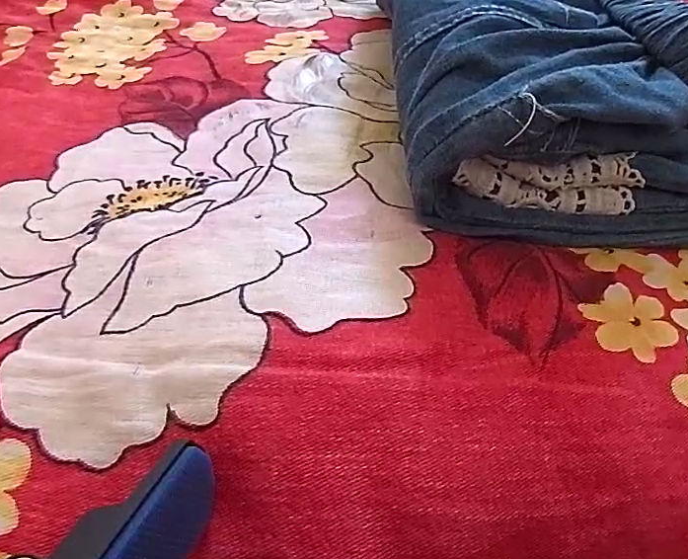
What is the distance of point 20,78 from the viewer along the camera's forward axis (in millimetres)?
243

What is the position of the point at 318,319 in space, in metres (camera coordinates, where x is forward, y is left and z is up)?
(0.145, 0.006, -0.009)

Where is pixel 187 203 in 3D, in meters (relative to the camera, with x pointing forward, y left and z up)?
(0.179, 0.048, 0.022)

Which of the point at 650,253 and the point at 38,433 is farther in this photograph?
the point at 650,253

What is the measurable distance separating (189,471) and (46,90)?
0.20 metres

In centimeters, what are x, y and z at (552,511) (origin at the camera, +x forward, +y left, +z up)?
(11.8, -4.3, -5.0)

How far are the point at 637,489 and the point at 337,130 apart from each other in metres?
0.15

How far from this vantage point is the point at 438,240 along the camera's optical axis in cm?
17.2

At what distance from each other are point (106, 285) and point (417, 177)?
8.9cm

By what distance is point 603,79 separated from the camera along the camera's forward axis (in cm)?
16.0

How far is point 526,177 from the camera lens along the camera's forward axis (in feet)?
0.58

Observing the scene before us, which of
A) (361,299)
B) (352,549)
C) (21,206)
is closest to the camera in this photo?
(352,549)

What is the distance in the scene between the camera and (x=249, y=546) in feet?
0.37

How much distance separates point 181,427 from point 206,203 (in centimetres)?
7.5

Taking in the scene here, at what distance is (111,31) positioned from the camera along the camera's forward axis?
28.1 centimetres

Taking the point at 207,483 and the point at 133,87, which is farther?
the point at 133,87

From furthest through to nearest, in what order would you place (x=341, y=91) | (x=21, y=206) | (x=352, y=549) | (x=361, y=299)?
(x=341, y=91), (x=21, y=206), (x=361, y=299), (x=352, y=549)

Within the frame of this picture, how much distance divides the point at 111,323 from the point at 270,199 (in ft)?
0.21

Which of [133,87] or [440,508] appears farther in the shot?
[133,87]

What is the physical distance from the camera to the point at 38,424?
0.410 feet

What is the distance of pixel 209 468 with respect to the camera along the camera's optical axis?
0.383 ft

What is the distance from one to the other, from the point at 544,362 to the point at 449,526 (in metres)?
0.05

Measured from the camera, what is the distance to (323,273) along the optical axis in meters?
0.16
